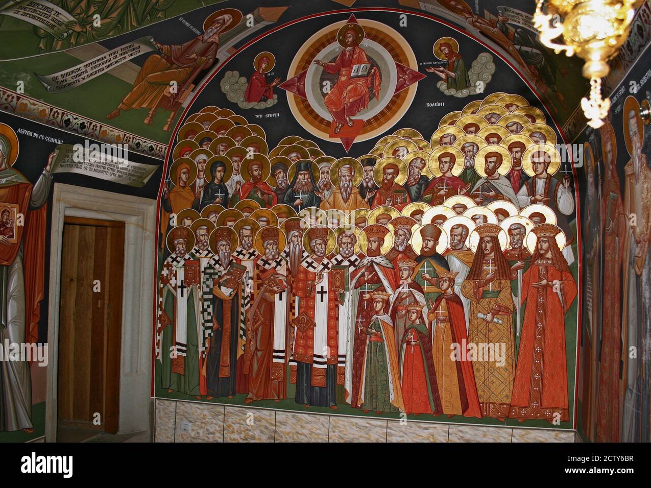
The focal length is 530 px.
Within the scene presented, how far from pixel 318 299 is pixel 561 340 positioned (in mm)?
2759

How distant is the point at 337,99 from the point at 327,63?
47cm

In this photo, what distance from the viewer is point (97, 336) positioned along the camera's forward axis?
7.01 metres

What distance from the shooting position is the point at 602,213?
15.8 ft

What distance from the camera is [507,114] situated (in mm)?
6075

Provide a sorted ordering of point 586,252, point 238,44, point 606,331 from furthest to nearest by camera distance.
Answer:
point 238,44, point 586,252, point 606,331

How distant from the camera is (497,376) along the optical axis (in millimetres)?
5904

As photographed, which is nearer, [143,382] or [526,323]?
[526,323]

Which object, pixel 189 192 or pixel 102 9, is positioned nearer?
pixel 102 9

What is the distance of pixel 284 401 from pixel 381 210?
261cm

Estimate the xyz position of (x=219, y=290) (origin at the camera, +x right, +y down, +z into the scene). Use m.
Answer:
(-1.34, 0.59, 6.80)

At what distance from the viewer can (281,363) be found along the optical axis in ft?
21.5

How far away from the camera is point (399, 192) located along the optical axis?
632 cm

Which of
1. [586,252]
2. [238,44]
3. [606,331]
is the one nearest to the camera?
[606,331]

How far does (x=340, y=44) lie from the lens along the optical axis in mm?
6566

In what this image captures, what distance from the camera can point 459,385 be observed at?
600 centimetres

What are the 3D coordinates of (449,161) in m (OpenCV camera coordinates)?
(1.44, -0.96, 6.19)

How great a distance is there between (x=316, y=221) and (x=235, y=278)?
127 cm

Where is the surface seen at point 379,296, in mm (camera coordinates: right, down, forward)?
(635, 614, 6271)

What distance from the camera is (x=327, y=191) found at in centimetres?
656

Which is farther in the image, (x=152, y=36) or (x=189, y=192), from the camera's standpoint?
(x=189, y=192)

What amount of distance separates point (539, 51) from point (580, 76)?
0.57 m

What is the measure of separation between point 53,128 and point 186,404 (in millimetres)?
3665
